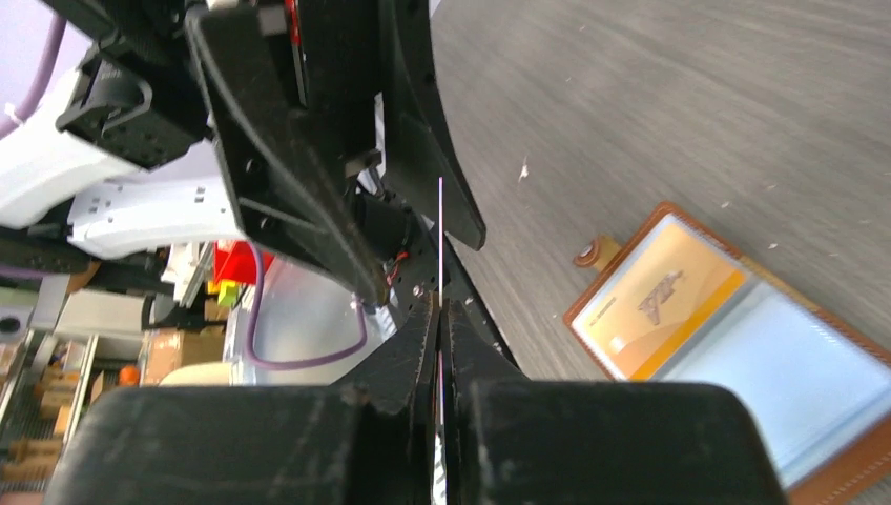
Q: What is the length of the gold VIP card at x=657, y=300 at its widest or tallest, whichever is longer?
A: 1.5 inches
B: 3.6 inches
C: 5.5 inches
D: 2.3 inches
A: B
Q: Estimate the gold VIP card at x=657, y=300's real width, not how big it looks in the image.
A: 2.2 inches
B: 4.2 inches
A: A
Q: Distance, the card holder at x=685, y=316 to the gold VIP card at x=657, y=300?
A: 0.7 inches
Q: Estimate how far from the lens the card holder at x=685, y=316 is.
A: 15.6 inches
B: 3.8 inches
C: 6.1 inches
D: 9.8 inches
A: D
